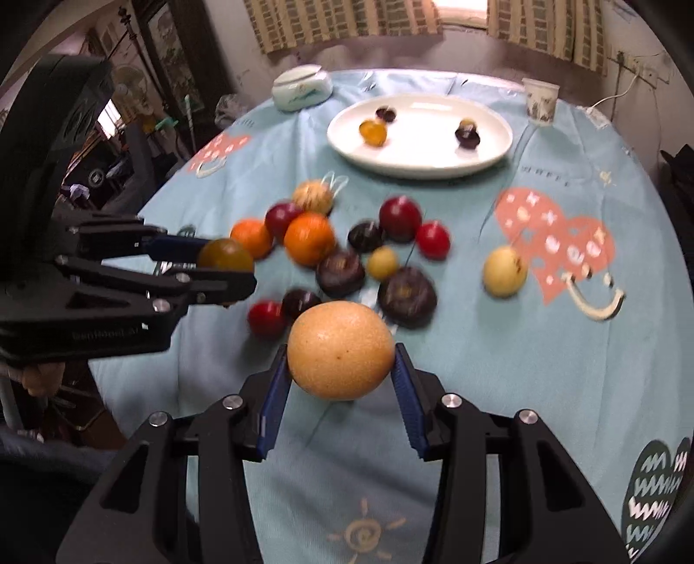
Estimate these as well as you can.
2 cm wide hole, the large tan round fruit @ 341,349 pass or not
no
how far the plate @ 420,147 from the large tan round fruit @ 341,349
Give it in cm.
31.1
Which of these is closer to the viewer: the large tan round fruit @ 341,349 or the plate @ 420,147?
large tan round fruit
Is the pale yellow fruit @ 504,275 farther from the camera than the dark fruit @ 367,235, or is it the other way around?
dark fruit
